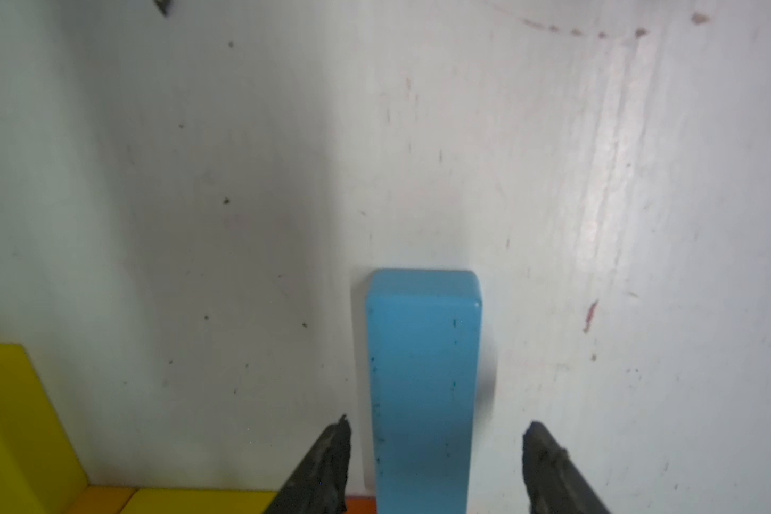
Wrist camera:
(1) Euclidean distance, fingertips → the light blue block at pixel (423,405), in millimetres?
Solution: 9 mm.
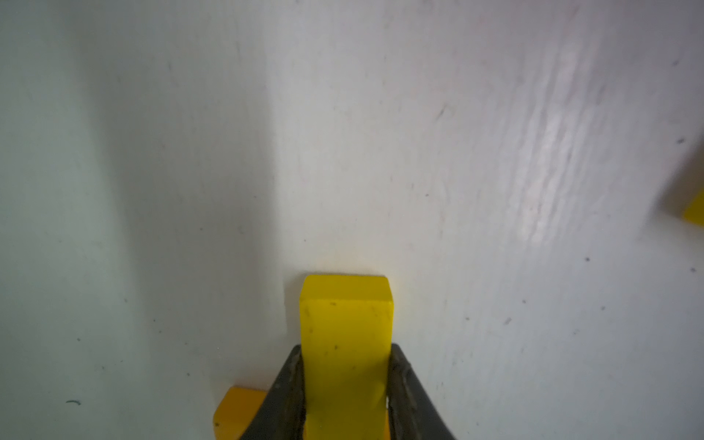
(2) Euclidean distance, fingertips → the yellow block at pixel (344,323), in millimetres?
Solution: 24 mm.
